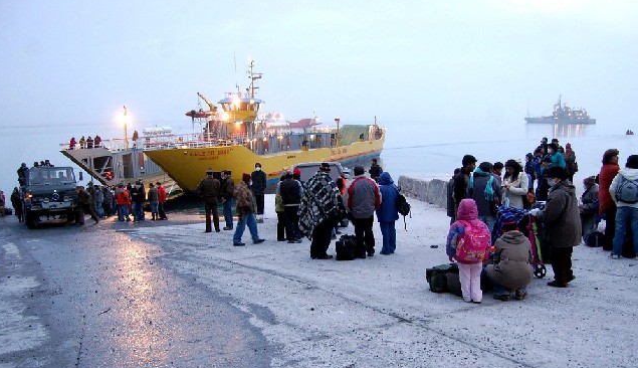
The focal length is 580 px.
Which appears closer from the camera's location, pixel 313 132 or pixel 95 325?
pixel 95 325

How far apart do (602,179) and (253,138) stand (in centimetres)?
3152

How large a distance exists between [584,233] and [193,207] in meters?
23.6

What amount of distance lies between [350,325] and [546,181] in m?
8.48

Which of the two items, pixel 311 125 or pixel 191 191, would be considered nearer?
pixel 191 191

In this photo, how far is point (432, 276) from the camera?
21.6 feet

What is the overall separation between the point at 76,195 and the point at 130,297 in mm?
12225

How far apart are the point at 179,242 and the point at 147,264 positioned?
8.55 feet

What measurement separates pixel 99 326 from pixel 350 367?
2737mm

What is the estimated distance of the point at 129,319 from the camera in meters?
5.92

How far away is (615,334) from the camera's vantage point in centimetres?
507

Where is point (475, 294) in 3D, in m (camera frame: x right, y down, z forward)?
(1.65, 1.16, 6.10)

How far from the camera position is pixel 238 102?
127 ft

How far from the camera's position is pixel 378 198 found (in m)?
8.80

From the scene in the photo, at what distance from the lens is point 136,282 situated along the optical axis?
25.4ft

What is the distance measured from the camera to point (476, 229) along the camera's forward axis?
20.0 ft

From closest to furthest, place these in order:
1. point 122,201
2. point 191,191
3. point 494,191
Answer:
point 494,191, point 122,201, point 191,191

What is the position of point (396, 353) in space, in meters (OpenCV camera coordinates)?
(0.63, 1.38, 4.70)

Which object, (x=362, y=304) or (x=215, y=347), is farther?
(x=362, y=304)

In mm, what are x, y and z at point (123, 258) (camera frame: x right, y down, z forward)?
(-3368, 1286, 9913)

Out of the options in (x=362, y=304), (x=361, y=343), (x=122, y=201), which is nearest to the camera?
(x=361, y=343)

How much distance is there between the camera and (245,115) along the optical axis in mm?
38522

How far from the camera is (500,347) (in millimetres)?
4786
